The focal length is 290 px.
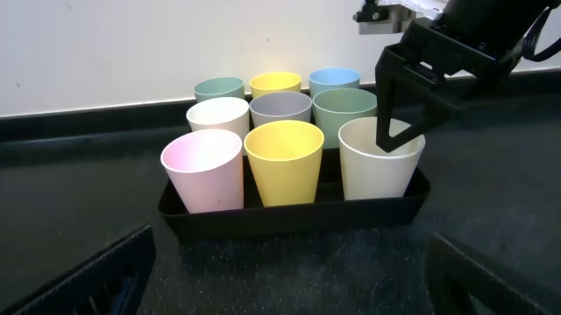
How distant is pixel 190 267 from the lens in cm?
26.2

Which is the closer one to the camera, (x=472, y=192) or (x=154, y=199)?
(x=472, y=192)

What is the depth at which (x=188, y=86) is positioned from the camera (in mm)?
487

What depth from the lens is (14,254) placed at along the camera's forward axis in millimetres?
295

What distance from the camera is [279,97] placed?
368 millimetres

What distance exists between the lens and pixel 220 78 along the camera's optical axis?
1.508 feet

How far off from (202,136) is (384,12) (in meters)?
0.201

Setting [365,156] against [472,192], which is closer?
[365,156]

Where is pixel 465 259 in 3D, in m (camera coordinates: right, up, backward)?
(0.054, -0.028, -0.079)

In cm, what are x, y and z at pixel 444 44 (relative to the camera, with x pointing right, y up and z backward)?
(11.3, 7.5, -18.6)

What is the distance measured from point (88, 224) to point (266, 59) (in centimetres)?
33.3

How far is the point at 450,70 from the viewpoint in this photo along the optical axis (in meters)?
0.190

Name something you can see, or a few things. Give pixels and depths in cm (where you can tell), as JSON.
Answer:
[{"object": "black tray", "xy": [289, 220], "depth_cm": 26.7}, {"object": "pale green cup", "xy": [344, 108]}, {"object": "yellow cup", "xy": [282, 157]}, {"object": "white cup", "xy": [379, 162], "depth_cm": 23.7}]

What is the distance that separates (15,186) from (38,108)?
175 mm

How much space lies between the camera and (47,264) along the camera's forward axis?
28.0 centimetres

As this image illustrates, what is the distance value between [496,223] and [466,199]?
0.038m

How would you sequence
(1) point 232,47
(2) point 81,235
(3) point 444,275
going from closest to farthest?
(3) point 444,275
(2) point 81,235
(1) point 232,47

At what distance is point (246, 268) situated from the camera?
256 mm
